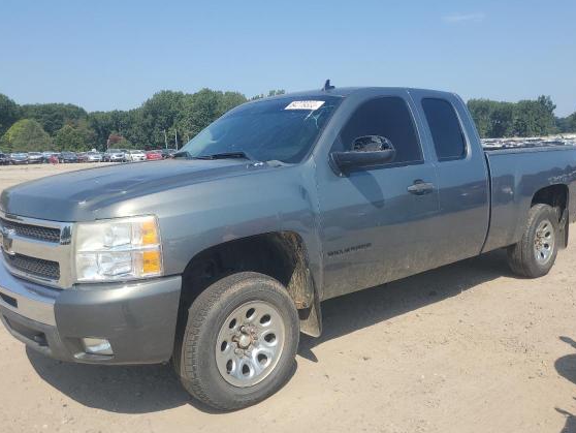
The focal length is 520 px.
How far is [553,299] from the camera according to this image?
5245mm

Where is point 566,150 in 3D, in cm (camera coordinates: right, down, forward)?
(329, -78, 617)

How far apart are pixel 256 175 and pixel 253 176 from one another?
3 centimetres

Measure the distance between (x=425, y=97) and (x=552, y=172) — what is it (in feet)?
7.00

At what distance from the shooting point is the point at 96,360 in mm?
2904

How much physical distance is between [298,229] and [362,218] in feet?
1.95

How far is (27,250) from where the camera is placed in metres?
3.10

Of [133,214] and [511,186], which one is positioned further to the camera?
[511,186]

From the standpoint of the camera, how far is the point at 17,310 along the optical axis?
123 inches

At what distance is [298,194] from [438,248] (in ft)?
5.44

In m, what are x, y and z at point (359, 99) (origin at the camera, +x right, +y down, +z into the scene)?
(0.56, -0.91, 4.11)

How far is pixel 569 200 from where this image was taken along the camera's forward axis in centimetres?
618

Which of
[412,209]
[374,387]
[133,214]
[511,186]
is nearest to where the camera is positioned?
[133,214]

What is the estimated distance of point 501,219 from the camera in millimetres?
5136

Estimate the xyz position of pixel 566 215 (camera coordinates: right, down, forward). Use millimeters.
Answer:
(3338, -12, 6240)

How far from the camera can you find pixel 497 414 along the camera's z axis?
3134mm

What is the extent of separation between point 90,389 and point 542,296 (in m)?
4.38

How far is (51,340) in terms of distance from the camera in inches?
115

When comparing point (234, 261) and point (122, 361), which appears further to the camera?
point (234, 261)

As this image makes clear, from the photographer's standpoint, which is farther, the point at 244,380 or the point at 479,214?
the point at 479,214

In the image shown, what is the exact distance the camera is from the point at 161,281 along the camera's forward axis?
2847 mm

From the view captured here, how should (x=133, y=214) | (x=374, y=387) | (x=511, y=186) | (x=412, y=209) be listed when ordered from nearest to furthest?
(x=133, y=214) < (x=374, y=387) < (x=412, y=209) < (x=511, y=186)

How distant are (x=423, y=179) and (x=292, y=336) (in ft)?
5.73
